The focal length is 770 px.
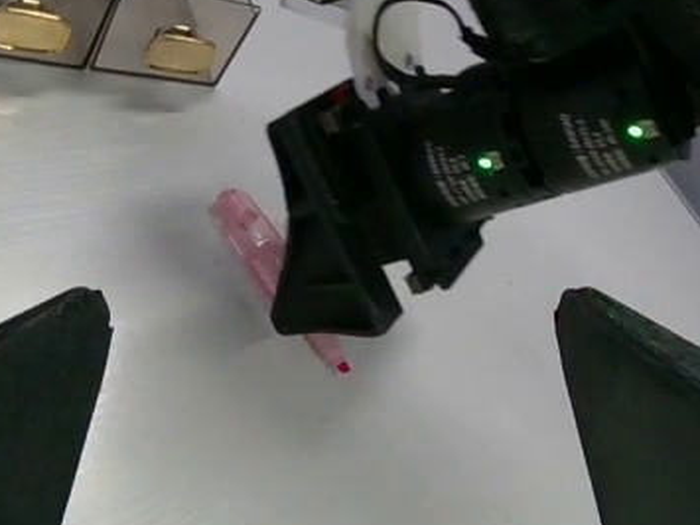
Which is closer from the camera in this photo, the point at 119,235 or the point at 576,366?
the point at 576,366

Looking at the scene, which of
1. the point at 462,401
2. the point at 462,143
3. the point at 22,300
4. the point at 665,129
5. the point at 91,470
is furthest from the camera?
the point at 462,401

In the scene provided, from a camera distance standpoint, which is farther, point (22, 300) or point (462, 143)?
point (22, 300)

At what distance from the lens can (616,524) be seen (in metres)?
0.121

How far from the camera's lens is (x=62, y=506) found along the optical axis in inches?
5.25

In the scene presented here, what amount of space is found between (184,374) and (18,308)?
3.00 inches

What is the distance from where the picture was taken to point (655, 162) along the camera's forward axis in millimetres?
266

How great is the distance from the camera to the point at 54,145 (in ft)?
1.255

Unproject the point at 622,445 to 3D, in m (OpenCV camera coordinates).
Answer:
(0.041, 0.027, 0.117)

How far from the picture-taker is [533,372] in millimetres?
475

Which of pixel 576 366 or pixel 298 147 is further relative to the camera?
pixel 298 147

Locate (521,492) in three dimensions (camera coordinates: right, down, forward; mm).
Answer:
(92, 122, 418)

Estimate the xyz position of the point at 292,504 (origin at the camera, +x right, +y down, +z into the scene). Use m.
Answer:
(-0.025, 0.106, 0.347)

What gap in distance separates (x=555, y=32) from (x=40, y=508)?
0.206 metres

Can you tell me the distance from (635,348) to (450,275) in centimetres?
22.0

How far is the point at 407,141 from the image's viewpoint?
0.302m

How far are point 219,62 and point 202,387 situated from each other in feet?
0.638

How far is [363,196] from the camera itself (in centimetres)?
31.6

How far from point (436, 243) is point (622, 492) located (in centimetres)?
20.4

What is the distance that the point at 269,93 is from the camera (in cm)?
48.8

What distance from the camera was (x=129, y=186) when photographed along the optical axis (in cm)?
39.2

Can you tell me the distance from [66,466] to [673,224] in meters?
0.636

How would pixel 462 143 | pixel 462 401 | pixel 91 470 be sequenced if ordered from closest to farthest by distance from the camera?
pixel 462 143
pixel 91 470
pixel 462 401
